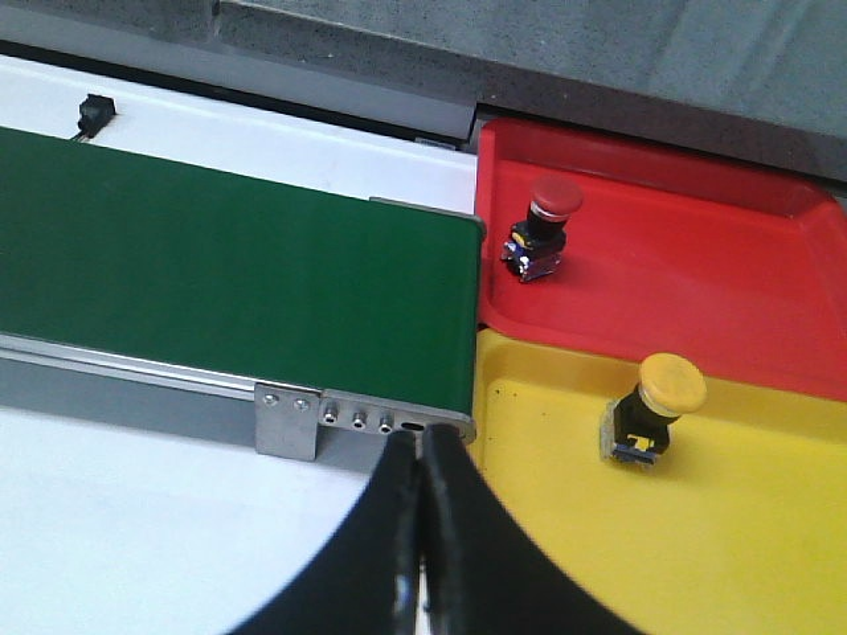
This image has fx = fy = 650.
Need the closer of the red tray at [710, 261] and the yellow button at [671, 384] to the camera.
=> yellow button
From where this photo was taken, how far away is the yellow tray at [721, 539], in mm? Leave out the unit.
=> 383
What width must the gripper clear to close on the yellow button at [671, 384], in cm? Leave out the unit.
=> 3.5
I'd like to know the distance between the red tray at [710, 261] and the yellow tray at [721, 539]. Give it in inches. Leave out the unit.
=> 9.7
